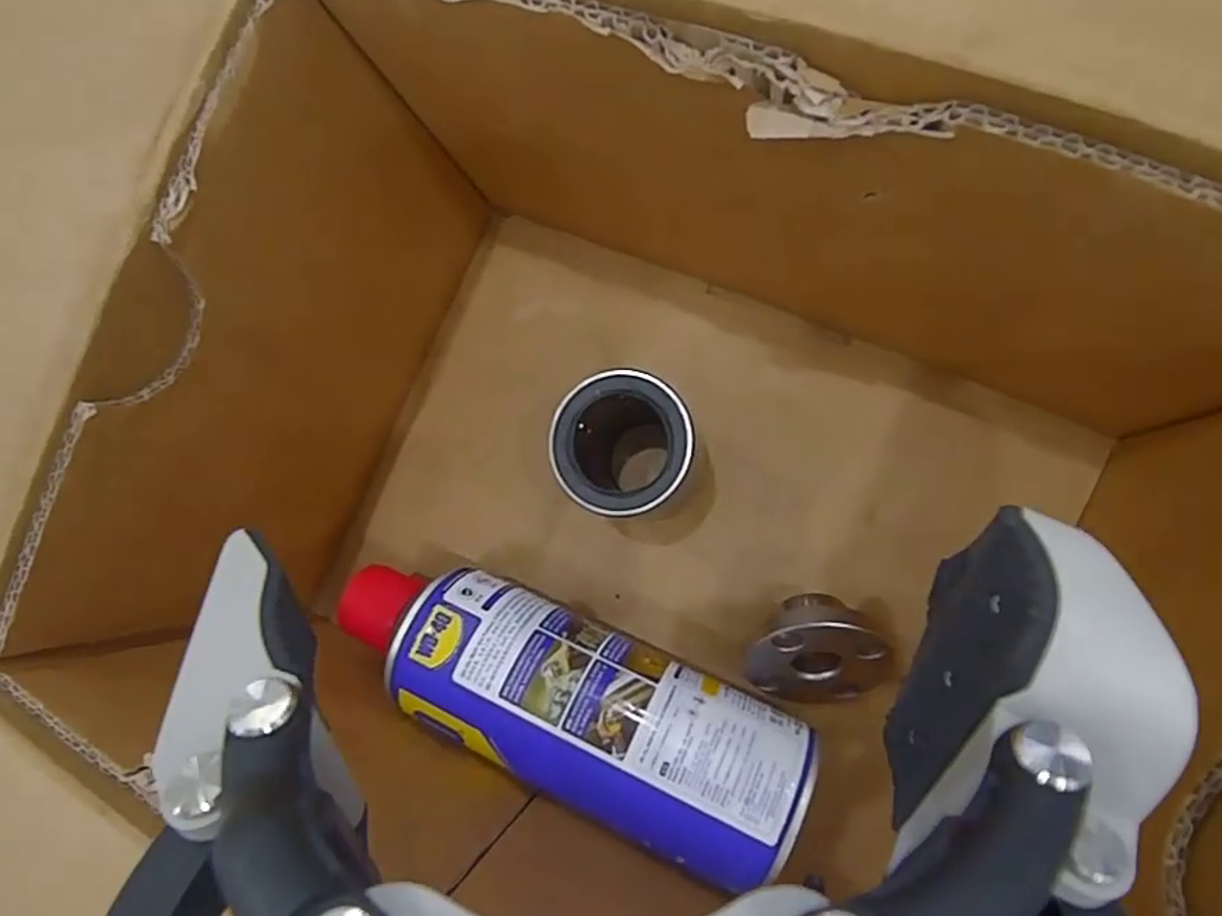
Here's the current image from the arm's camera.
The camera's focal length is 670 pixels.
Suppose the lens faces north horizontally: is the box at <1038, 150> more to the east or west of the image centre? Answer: east
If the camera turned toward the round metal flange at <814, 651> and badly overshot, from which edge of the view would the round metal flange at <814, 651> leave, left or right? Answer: left
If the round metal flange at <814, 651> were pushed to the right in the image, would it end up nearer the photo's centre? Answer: no
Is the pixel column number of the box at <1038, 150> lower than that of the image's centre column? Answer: no
